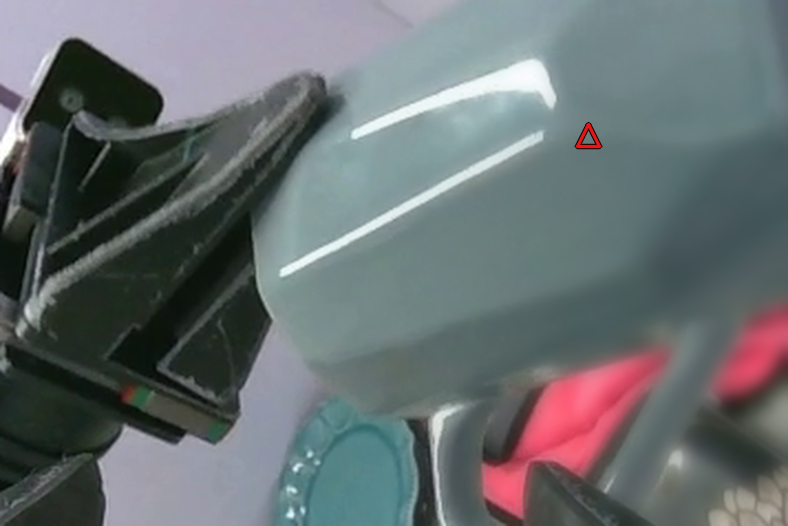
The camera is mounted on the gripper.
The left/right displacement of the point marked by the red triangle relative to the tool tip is 4.3 cm right.
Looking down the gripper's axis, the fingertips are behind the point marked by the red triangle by 3.2 cm.
